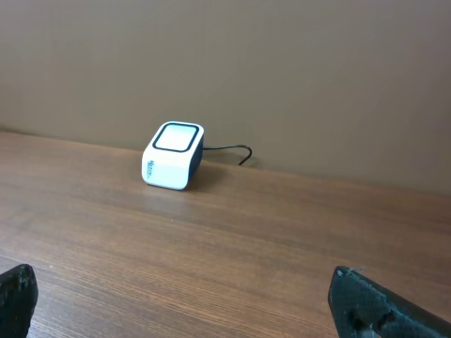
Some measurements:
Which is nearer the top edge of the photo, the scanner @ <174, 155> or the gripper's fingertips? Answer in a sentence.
The scanner @ <174, 155> is nearer the top of the photo than the gripper's fingertips.

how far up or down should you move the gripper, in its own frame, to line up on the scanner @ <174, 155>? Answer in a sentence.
In the gripper's own frame, the vertical correction needed to align with the scanner @ <174, 155> is 5.0 inches down.

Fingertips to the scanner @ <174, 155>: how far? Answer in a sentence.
Measured from the fingertips, the scanner @ <174, 155> is 17.2 inches away.

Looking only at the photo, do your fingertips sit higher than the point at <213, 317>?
Yes.

